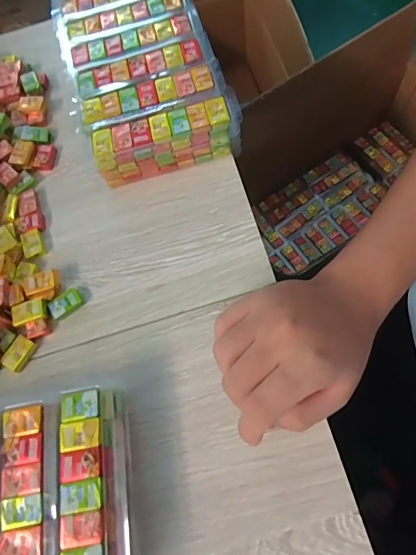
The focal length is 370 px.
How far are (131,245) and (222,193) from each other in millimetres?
94

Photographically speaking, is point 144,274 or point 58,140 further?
point 58,140

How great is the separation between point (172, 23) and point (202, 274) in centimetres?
25.2

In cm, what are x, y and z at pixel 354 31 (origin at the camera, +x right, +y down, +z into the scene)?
(52.0, -87.5, 124.8)

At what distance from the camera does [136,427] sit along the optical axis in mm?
286

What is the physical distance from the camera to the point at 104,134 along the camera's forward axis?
323 millimetres

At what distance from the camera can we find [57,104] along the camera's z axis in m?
0.408

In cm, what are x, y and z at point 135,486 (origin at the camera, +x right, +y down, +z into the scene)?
(-5.1, 14.7, 27.4)

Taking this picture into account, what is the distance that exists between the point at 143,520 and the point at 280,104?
67.0cm

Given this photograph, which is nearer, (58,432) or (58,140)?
(58,432)

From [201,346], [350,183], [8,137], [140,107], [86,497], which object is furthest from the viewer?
[350,183]

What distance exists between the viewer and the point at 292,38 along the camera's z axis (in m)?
0.814

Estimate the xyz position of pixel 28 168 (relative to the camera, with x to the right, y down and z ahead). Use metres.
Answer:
(-0.177, -0.108, 0.372)

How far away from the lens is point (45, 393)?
1.002ft

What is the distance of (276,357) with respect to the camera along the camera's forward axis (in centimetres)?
23.2

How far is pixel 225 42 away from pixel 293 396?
4.097 ft

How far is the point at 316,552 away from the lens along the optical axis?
244mm

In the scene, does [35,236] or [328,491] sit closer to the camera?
[328,491]

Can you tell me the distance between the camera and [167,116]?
12.49 inches

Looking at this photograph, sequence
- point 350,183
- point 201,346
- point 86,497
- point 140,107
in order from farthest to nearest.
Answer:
point 350,183
point 140,107
point 201,346
point 86,497

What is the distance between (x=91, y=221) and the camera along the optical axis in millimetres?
347

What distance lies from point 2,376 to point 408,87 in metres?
0.965

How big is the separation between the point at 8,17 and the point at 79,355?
5.655 feet
